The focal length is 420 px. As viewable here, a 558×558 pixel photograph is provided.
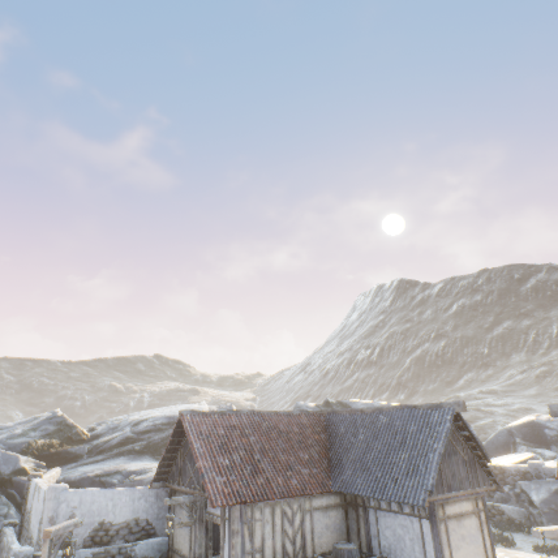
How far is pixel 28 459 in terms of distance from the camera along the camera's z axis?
84.8ft

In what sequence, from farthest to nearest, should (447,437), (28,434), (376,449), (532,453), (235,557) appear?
(532,453) → (28,434) → (376,449) → (447,437) → (235,557)

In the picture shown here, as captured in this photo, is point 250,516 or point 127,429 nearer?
point 250,516

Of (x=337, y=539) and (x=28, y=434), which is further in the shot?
(x=28, y=434)

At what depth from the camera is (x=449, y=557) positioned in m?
14.7

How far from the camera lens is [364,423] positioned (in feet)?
63.5

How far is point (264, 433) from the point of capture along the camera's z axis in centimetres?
1874

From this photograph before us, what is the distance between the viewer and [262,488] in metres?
16.1

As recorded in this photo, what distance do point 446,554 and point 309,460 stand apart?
18.9 feet

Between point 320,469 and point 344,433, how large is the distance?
216 cm

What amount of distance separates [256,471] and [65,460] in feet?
68.7

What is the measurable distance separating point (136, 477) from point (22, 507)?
5692mm

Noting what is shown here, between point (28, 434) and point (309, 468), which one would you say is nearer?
point (309, 468)

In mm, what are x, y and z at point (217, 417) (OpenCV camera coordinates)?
(-2770, 6022, 18408)

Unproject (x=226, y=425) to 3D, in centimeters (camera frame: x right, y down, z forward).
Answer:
(-234, 626, 1819)

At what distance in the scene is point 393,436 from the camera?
17.5 metres

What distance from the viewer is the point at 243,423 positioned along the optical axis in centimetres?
1881

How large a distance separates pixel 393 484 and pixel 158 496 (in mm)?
10547

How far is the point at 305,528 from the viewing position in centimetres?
1650

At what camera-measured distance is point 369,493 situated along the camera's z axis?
52.8 ft

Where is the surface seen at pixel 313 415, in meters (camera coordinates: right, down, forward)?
(1.61, 6.83, 21.59)

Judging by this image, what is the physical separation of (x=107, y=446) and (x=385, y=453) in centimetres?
2328

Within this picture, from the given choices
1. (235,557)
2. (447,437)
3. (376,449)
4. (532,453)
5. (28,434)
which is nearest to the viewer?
(235,557)
